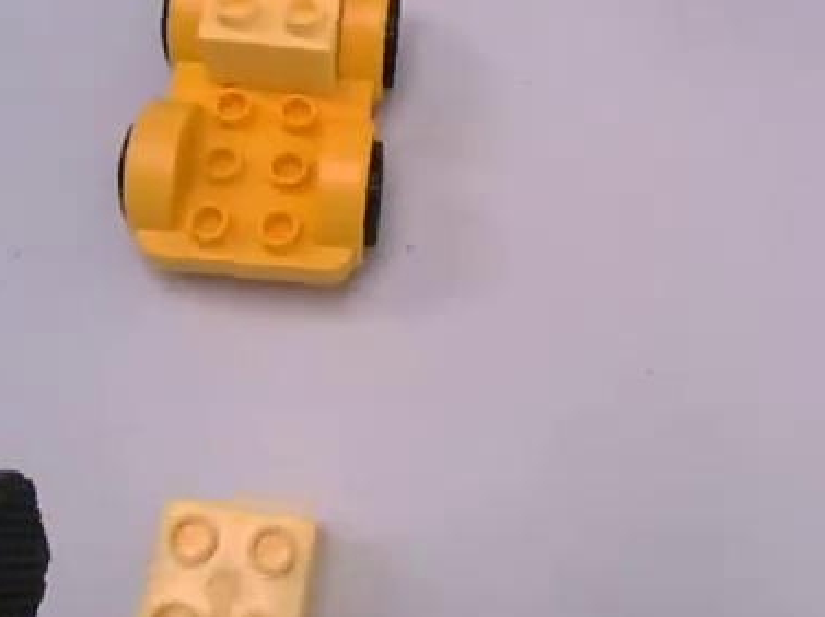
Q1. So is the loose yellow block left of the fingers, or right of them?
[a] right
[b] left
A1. [b]

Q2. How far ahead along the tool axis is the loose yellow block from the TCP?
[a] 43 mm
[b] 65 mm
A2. [a]

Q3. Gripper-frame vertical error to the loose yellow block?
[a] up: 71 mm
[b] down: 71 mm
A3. [b]

